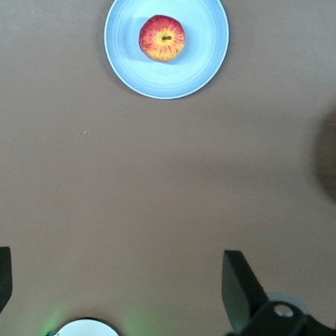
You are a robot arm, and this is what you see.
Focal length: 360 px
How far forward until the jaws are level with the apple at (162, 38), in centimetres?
Roughly 39 cm.
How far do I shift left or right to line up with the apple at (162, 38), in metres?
About 0.04 m right, I think.
